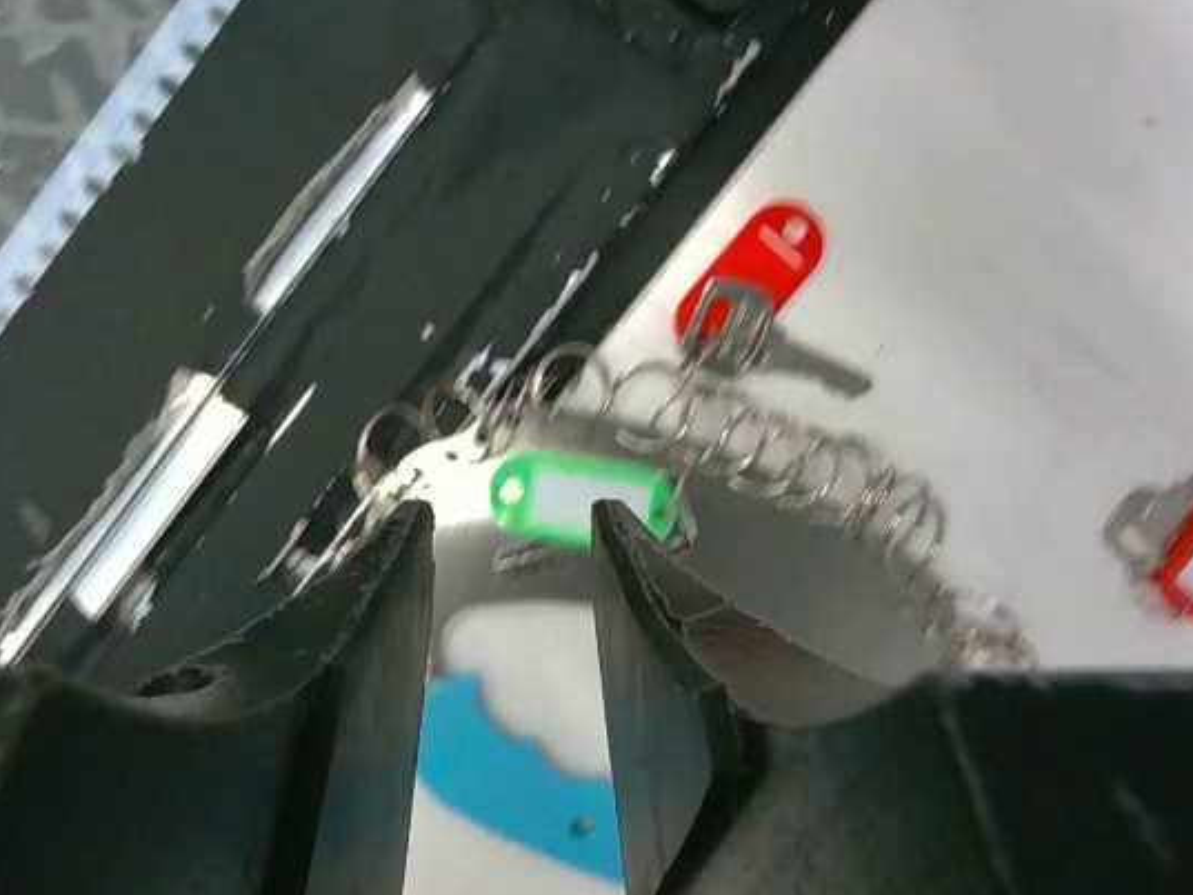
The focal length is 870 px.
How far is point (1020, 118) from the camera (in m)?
0.228
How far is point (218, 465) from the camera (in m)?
0.232
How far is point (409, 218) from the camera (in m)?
0.227
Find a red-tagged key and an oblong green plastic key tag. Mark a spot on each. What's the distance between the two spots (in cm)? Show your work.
Red-tagged key: at (774, 254), depth ≈ 23.0 cm
Oblong green plastic key tag: at (540, 491), depth ≈ 23.3 cm
Difference in the image plane ≈ 8.9 cm
Depth difference = 23.3 - 23.0 = 0.3 cm
Straight-line distance = sqrt(difference in the image plane^2 + depth difference^2) = sqrt(8.9^2 + 0.3^2) = 8.9 cm
